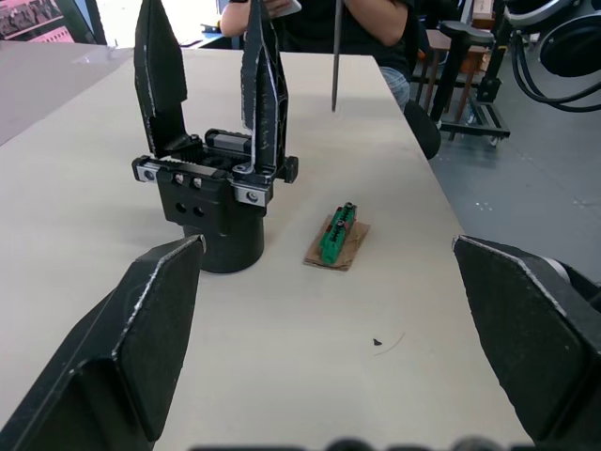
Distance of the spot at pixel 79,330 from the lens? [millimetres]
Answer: 62 mm.
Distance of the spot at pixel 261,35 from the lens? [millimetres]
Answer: 152 mm.
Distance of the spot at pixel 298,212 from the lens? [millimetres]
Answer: 261 mm.
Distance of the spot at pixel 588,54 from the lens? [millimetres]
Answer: 267 mm.
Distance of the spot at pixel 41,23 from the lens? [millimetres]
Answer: 805 mm.
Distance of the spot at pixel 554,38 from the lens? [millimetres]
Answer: 276 mm.
